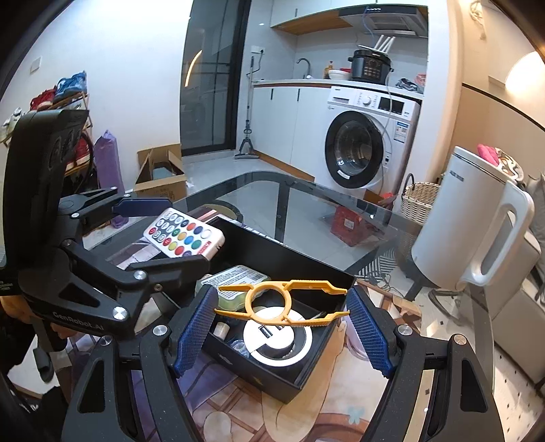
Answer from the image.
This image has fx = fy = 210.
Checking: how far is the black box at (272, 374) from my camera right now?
About 109 millimetres from the camera.
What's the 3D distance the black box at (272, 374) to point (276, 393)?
I'd say 45 millimetres.
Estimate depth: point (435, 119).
Roughly 729 millimetres from the viewpoint.
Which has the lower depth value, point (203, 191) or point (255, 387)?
Point (255, 387) is nearer the lens.
